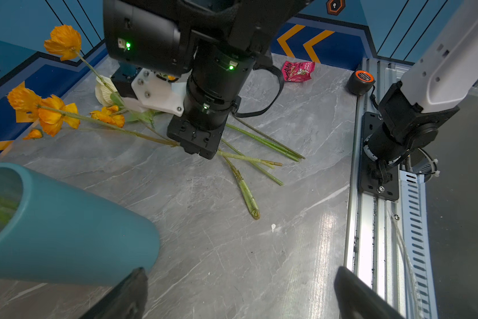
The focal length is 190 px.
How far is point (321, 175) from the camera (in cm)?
38.8
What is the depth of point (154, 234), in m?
0.308
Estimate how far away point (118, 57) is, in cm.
15.6
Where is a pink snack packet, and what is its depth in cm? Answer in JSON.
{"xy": [297, 70], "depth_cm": 50.6}
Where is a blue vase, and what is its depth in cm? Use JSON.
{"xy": [70, 237], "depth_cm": 16.5}
